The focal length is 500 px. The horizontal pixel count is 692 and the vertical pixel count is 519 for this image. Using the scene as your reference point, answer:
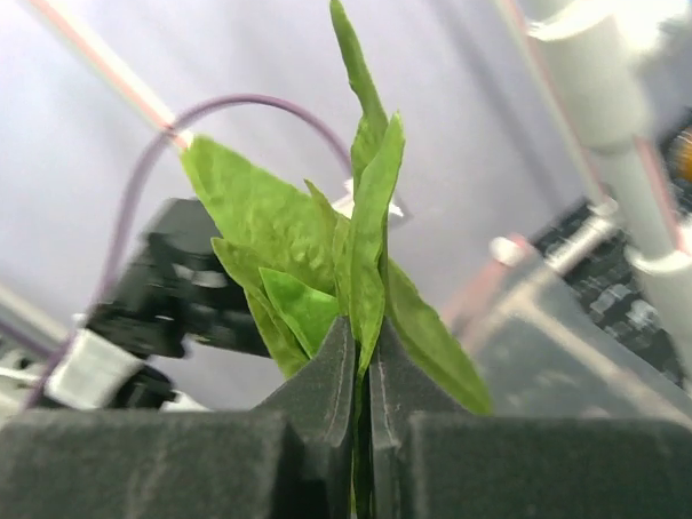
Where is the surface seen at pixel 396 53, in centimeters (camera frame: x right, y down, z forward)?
(7.3, -29.6, 70.9)

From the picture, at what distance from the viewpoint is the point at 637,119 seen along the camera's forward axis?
21.3 centimetres

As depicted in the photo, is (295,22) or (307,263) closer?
(307,263)

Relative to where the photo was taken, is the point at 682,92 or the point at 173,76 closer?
the point at 173,76

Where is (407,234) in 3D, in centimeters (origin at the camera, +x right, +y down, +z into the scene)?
(10.5, -4.1, 83.4)

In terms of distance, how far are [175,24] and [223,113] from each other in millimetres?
122

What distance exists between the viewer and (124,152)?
2.250ft

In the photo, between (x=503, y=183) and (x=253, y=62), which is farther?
(x=503, y=183)

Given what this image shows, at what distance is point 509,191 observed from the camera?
83.8 cm

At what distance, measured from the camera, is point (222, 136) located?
70.9 cm

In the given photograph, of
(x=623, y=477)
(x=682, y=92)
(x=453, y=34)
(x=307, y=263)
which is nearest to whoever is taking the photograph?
(x=623, y=477)

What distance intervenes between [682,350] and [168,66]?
650 mm

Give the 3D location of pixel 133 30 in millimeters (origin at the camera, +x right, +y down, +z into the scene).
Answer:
(-267, -289, 635)

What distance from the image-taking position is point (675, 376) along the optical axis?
0.535 metres

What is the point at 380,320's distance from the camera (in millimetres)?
120

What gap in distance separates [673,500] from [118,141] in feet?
2.453

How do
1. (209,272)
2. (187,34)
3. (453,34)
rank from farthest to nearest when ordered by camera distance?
(453,34), (187,34), (209,272)

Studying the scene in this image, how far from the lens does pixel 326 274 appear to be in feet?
0.483

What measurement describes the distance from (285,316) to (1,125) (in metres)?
0.676

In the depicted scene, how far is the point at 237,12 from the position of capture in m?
0.649

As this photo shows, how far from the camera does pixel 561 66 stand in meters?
0.202

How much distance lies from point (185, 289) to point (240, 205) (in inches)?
7.64

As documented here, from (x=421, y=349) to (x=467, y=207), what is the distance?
0.730 metres
